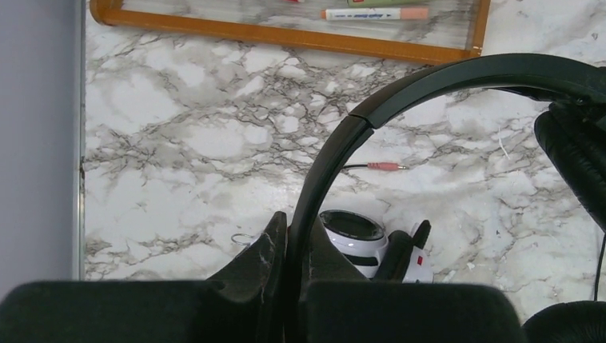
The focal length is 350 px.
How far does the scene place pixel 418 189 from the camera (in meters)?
0.389

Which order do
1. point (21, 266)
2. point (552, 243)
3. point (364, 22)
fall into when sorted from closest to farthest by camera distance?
point (552, 243)
point (364, 22)
point (21, 266)

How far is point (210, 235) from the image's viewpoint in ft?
1.422

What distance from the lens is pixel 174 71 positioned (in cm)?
47.2

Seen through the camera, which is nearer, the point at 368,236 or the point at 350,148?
the point at 350,148

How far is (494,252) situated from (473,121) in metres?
0.147

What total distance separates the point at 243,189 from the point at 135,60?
24.4 cm

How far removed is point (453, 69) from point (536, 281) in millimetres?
360

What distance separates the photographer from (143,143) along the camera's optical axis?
469 millimetres

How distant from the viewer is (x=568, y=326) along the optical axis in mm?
146

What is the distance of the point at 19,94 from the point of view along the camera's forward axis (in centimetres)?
45.8

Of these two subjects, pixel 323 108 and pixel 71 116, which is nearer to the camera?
pixel 323 108

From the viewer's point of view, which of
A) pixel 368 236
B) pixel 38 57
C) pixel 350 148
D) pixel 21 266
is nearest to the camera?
pixel 350 148

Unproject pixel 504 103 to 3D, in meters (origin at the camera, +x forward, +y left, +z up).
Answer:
(0.382, -0.228, 0.077)

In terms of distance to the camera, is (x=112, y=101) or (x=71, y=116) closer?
(x=112, y=101)

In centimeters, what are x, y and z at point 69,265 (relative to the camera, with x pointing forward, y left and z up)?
(50.1, 33.2, -13.4)

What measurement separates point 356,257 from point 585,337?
0.584ft

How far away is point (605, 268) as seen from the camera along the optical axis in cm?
34.2

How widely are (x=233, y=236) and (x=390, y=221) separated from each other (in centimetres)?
19.0

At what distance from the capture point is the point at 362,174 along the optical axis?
1.327 ft

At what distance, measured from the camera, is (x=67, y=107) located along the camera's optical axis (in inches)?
20.65

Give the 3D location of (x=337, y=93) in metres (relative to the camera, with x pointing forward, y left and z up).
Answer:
(0.423, -0.043, 0.095)

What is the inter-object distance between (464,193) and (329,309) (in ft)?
1.281
